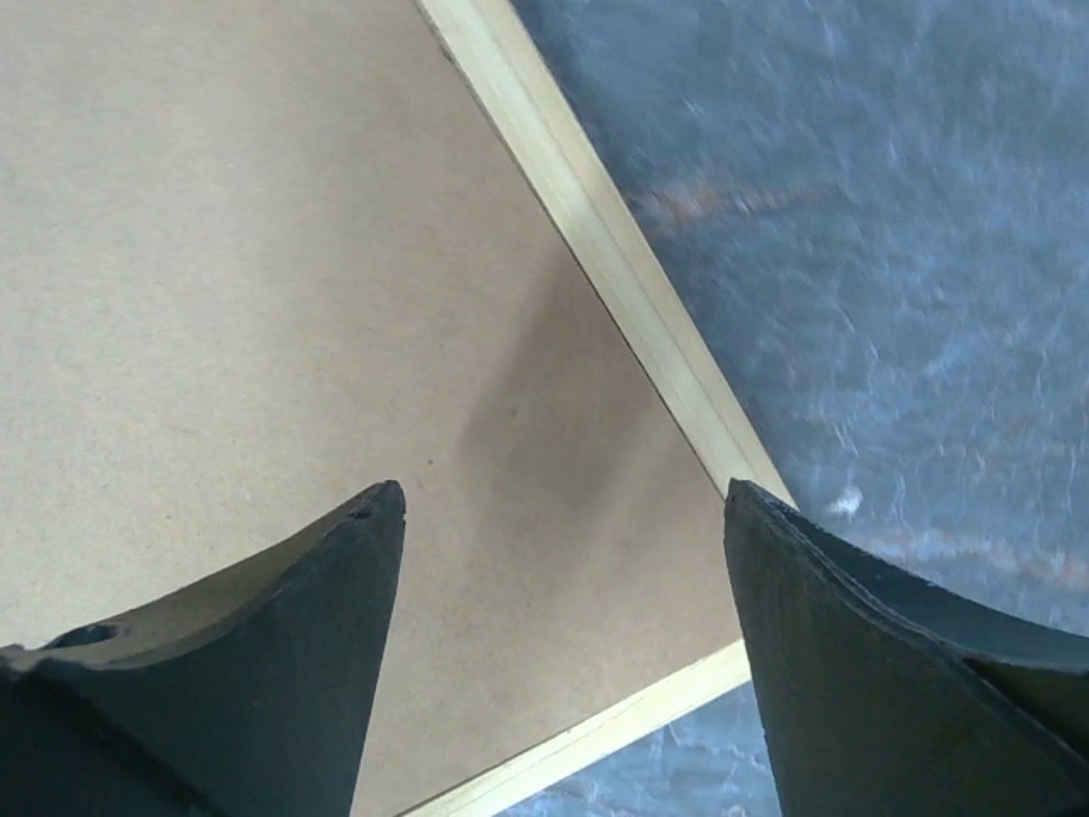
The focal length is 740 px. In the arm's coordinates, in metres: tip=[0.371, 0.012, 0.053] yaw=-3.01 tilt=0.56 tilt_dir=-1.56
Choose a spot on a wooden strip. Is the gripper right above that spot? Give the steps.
Wooden strip: pixel (489, 43)
Where the gripper would land: (552, 428)
Offset right in the picture ≈ -0.012 m
Offset up in the picture ≈ 0.089 m
Picture right, in the arm's axes = (cos(yaw), sin(yaw)) = (cos(-3.01), sin(-3.01)) = (-0.991, -0.131)
Picture up, in the arm's axes = (-sin(yaw), cos(yaw)) = (0.131, -0.991)
Move = offset right * picture right + offset up * picture up = -0.012 * (-0.991, -0.131) + 0.089 * (0.131, -0.991) = (0.024, -0.087) m
Goal = tip + move = (0.371, 0.012) + (0.024, -0.087) = (0.395, -0.075) m
Length of the move = sqrt(0.024^2 + (-0.087)^2) = 0.090 m
Lined up (within 0.02 m)? 0.090 >= 0.02, so no
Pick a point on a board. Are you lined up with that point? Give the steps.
Board: pixel (223, 297)
Where the gripper would land: (552, 428)
Offset right in the picture ≈ -0.076 m
Offset up in the picture ≈ 0.035 m
Picture right, in the arm's axes = (cos(yaw), sin(yaw)) = (cos(-3.01), sin(-3.01)) = (-0.991, -0.131)
Picture up, in the arm's axes = (-sin(yaw), cos(yaw)) = (0.131, -0.991)
Move = offset right * picture right + offset up * picture up = -0.076 * (-0.991, -0.131) + 0.035 * (0.131, -0.991) = (0.080, -0.025) m
Goal = tip + move = (0.371, 0.012) + (0.080, -0.025) = (0.451, -0.013) m
Length of the move = sqrt(0.080^2 + (-0.025)^2) = 0.084 m
Lined up (within 0.02 m)? 0.084 >= 0.02, so no
